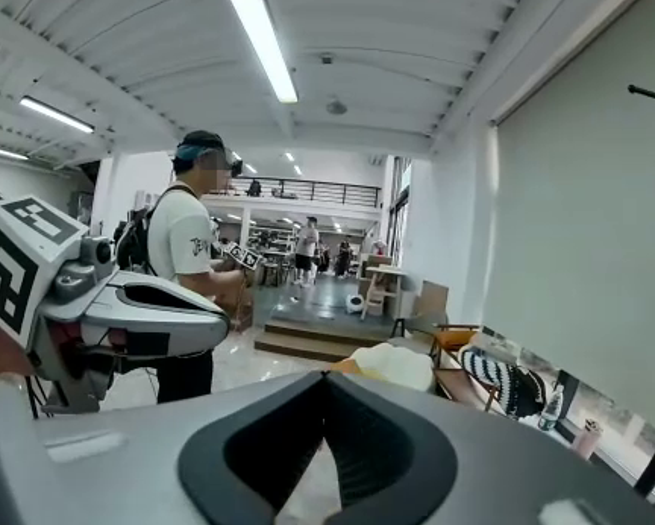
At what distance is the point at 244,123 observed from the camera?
299.8 cm

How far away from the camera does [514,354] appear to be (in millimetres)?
955

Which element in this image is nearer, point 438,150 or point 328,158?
point 438,150

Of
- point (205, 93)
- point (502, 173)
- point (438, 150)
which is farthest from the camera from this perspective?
point (438, 150)

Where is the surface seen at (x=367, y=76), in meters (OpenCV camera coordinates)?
(0.384, -1.796, 1.850)

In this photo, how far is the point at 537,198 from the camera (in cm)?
120.6

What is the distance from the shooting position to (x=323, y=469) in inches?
41.83

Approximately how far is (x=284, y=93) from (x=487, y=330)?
2730 mm

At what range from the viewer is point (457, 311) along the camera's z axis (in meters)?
1.879

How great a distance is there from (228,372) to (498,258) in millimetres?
2640

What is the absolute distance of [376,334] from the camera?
286.8 centimetres

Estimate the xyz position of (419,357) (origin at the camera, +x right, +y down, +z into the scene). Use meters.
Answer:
(0.744, 0.769, 1.704)

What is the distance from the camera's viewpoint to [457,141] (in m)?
2.142

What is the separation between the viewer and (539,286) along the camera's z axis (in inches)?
45.44

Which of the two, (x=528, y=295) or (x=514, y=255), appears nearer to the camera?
(x=528, y=295)

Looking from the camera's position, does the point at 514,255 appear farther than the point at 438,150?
No

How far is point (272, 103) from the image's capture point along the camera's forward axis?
7.609ft

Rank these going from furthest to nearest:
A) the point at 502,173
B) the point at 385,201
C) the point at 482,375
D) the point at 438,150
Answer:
the point at 385,201
the point at 438,150
the point at 502,173
the point at 482,375

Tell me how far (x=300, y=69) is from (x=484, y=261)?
2.458 m

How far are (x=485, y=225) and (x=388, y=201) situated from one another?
288.8 cm

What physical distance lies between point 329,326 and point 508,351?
2268mm

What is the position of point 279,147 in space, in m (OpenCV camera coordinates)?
(-0.690, -1.657, 3.091)

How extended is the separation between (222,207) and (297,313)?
2907 millimetres
